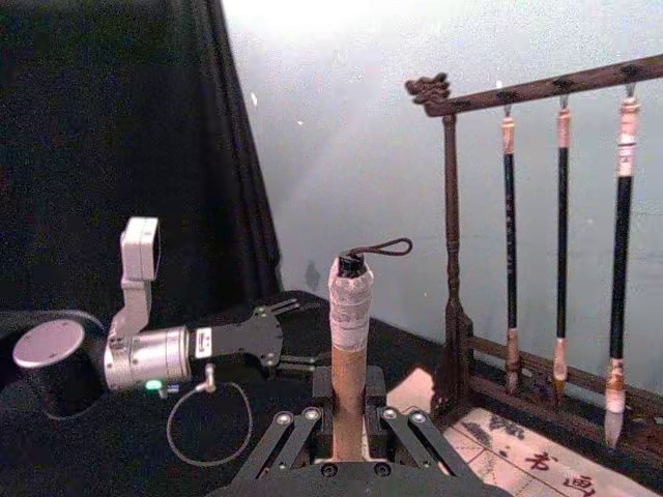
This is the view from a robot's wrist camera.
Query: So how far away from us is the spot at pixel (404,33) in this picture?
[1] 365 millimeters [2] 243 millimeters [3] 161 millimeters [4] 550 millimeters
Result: 4
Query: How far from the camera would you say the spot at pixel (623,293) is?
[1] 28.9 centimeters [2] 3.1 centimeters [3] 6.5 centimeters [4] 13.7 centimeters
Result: 1
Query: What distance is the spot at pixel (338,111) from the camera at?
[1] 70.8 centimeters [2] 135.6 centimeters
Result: 1
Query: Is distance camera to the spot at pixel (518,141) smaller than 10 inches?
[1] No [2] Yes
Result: 1
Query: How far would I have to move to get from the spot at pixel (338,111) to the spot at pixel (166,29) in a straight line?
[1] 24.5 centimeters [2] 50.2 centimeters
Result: 2
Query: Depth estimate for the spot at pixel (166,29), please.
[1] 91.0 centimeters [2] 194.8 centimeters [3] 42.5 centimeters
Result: 1
